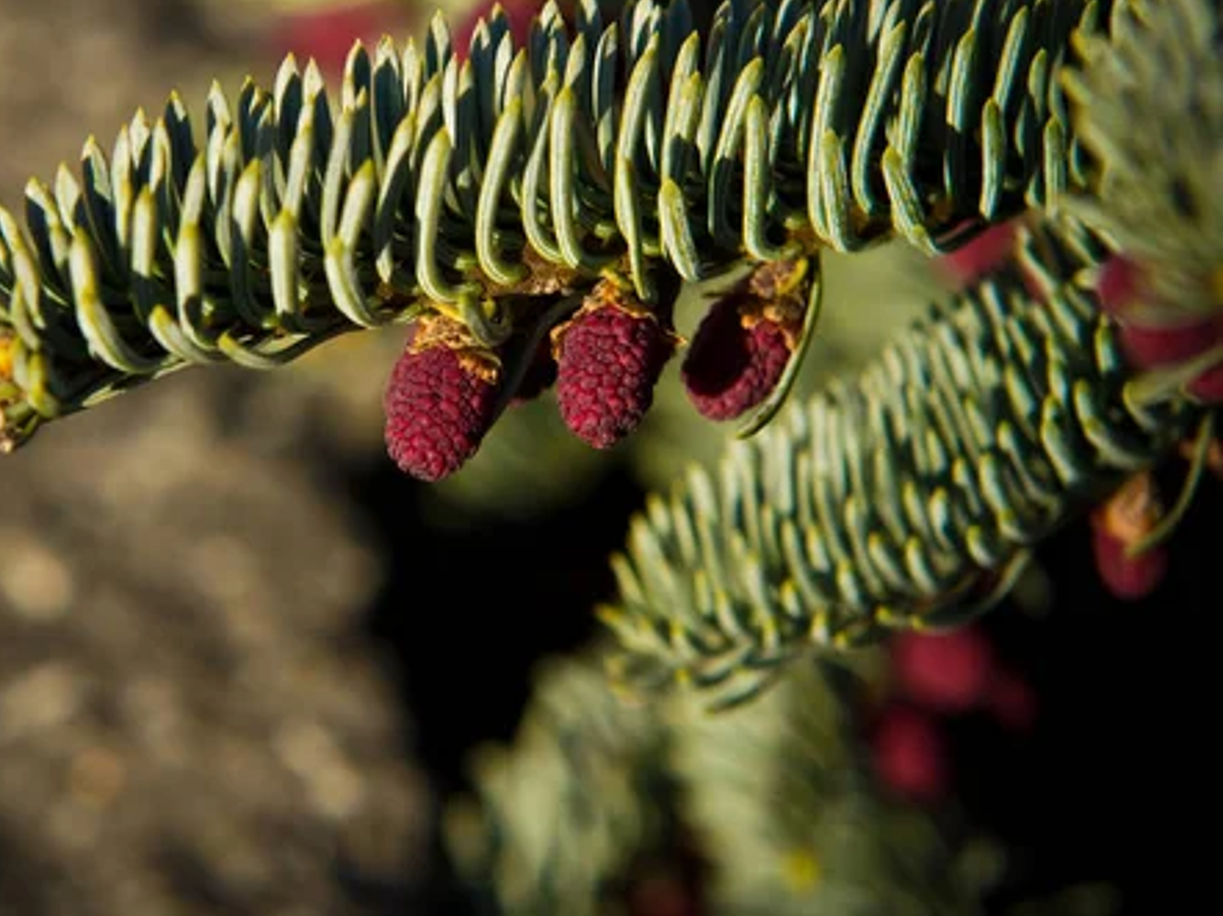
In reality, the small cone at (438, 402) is 0.008 m wide.
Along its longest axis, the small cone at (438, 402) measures 0.012 m.
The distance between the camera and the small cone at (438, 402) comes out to 0.146 m.
